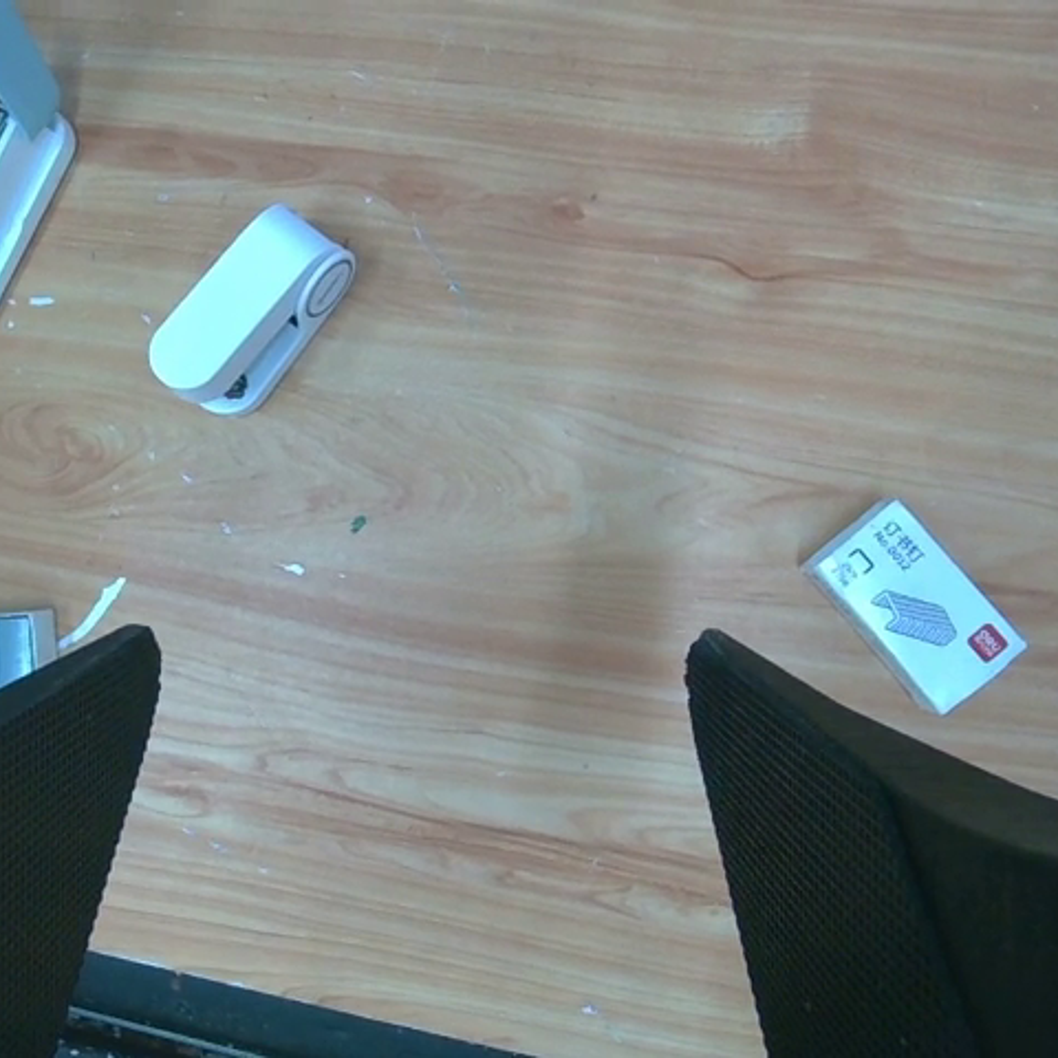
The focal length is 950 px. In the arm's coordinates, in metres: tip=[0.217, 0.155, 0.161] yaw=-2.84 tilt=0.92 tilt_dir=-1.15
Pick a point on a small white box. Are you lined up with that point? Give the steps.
Small white box: pixel (935, 629)
Spot straight below the gripper: (512, 606)
Gap right in the image ≈ 0.119 m
Gap up in the image ≈ -0.005 m
Image right, in the arm's axes = (cos(yaw), sin(yaw)) = (cos(-2.84), sin(-2.84)) = (-0.955, -0.297)
Image up, in the arm's axes = (-sin(yaw), cos(yaw)) = (0.297, -0.955)
Move = gap right * image right + gap up * image up = 0.119 * (-0.955, -0.297) + (-0.005) * (0.297, -0.955) = (-0.115, -0.031) m
New position = tip + move = (0.217, 0.155) + (-0.115, -0.031) = (0.102, 0.124) m
Distance to move = sqrt((-0.115)^2 + (-0.031)^2) = 0.119 m
Lined up (within 0.02 m)? 0.119 >= 0.02, so no
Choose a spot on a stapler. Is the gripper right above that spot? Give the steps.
Stapler: pixel (1, 148)
Spot straight below the gripper: (512, 606)
Gap right in the image ≈ -0.154 m
Gap up in the image ≈ 0.139 m
Image right, in the arm's axes = (cos(yaw), sin(yaw)) = (cos(-2.84), sin(-2.84)) = (-0.955, -0.297)
Image up, in the arm's axes = (-sin(yaw), cos(yaw)) = (0.297, -0.955)
Move = gap right * image right + gap up * image up = -0.154 * (-0.955, -0.297) + 0.139 * (0.297, -0.955) = (0.188, -0.087) m
New position = tip + move = (0.217, 0.155) + (0.188, -0.087) = (0.405, 0.068) m
Distance to move = sqrt(0.188^2 + (-0.087)^2) = 0.207 m
Lined up (within 0.02 m)? 0.207 >= 0.02, so no
